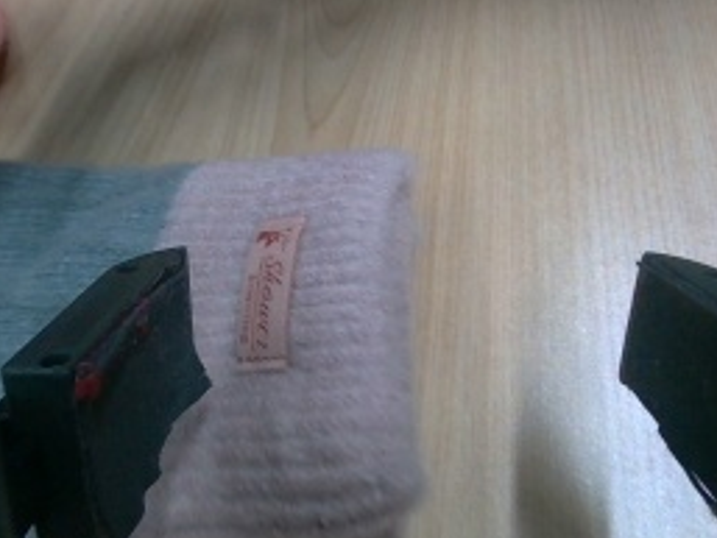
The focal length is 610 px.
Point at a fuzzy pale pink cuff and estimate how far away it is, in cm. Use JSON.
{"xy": [285, 492], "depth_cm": 11.5}
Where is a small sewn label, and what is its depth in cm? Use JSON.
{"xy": [277, 235], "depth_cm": 14.3}
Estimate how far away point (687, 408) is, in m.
0.083
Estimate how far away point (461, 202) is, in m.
0.161
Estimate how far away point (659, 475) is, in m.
0.121
